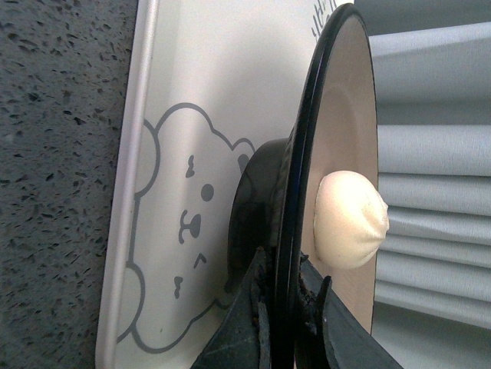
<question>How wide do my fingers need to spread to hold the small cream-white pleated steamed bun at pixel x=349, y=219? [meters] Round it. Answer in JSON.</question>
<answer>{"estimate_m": 0.04}</answer>
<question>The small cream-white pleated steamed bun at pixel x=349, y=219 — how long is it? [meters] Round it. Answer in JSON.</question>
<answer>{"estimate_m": 0.06}</answer>
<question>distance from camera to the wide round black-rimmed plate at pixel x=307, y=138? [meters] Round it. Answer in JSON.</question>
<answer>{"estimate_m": 0.08}</answer>
